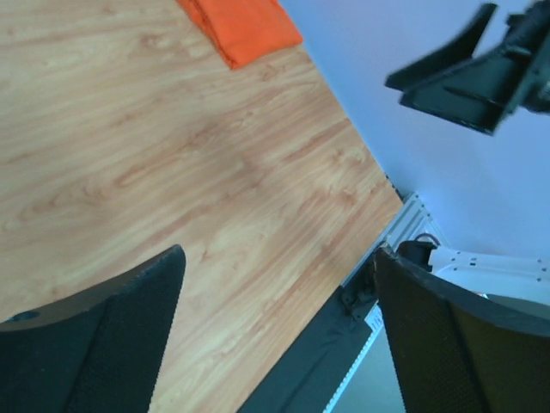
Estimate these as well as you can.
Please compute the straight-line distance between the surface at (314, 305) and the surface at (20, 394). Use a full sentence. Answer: As the crow flies, the surface at (314, 305) to the surface at (20, 394) is 570 mm.
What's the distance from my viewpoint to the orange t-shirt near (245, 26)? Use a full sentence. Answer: From the viewpoint of this photo, the orange t-shirt near (245, 26) is 682 mm away.
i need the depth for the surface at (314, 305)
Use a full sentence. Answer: The image puts the surface at (314, 305) at a depth of 602 mm.
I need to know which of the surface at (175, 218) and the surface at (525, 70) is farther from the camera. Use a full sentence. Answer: Of the surface at (175, 218) and the surface at (525, 70), the more distant from the viewpoint is the surface at (175, 218).
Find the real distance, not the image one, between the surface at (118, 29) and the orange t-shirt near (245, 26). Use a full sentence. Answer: The vector from the surface at (118, 29) to the orange t-shirt near (245, 26) has a length of 254 mm.
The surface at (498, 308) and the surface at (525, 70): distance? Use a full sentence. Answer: The surface at (498, 308) and the surface at (525, 70) sit about 247 mm from each other.
